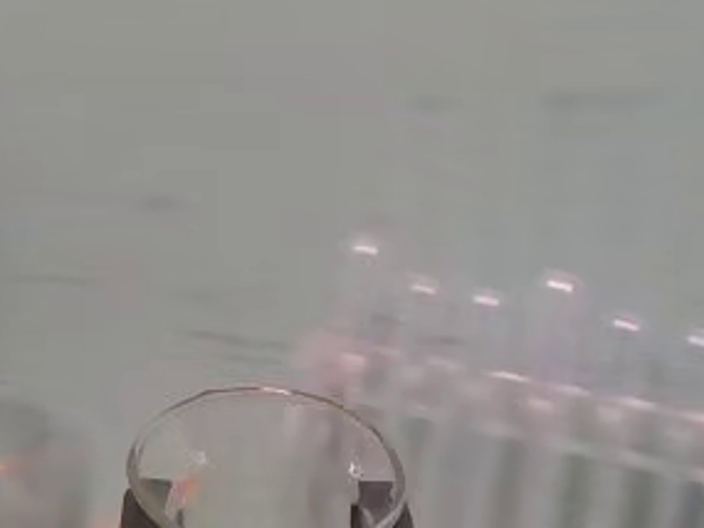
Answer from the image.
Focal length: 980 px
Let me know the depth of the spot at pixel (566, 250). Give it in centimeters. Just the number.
39

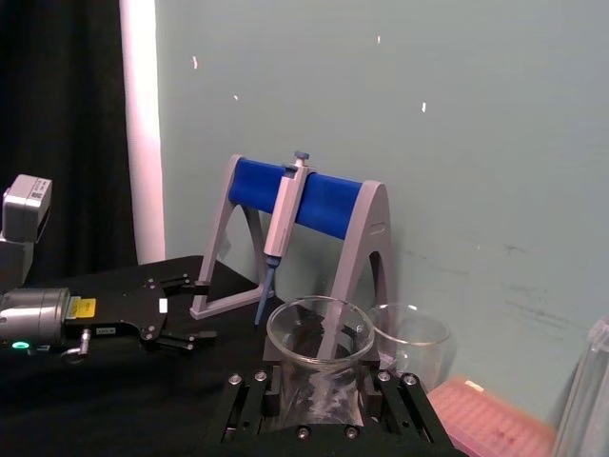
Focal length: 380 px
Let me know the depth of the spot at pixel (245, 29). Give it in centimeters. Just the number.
71

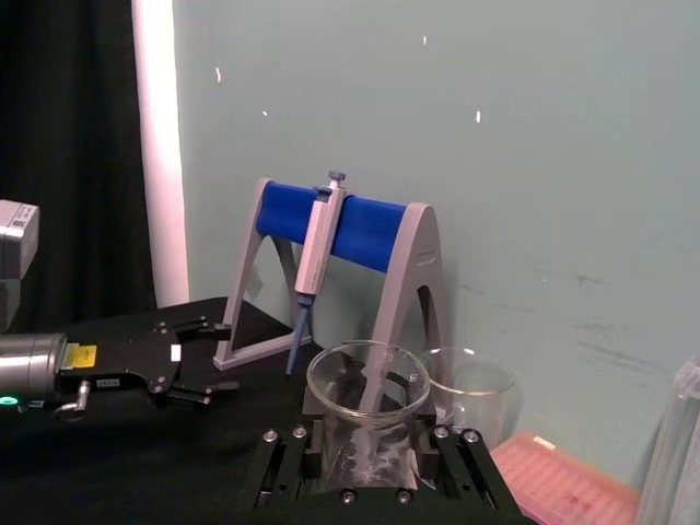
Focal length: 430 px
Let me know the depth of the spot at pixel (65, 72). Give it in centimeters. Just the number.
88

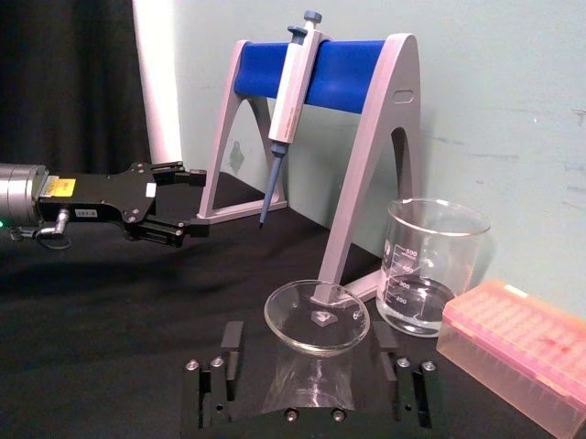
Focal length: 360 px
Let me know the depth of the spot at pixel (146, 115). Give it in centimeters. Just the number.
100

